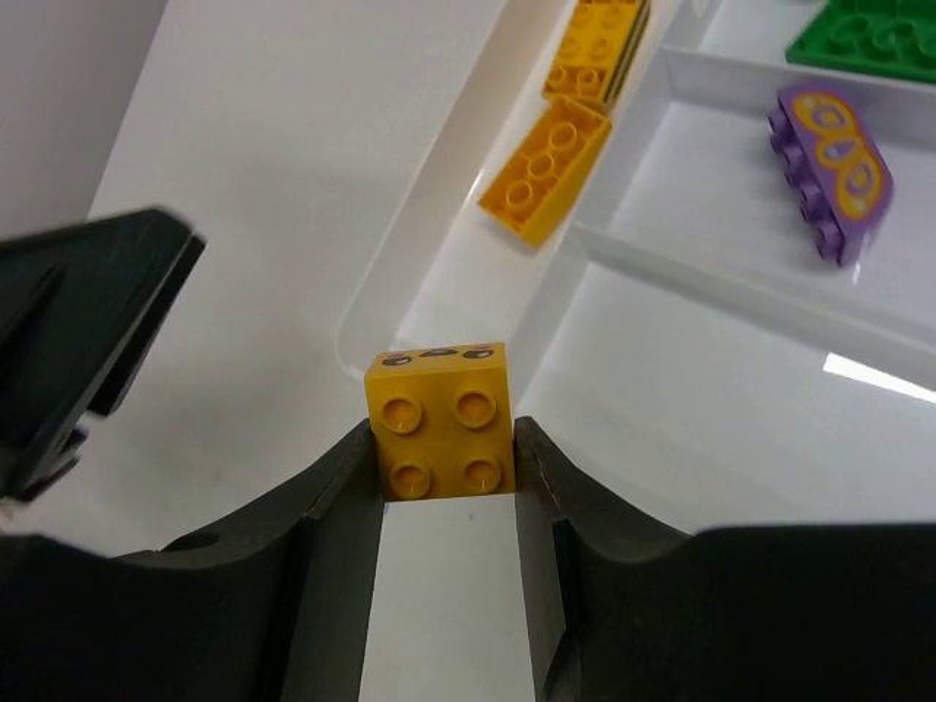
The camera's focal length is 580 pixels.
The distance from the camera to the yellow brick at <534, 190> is 10.4 in.
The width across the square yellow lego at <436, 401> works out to 1.2 in.
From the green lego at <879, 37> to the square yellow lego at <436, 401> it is 8.4 in.
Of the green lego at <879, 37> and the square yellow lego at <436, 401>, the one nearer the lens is the square yellow lego.
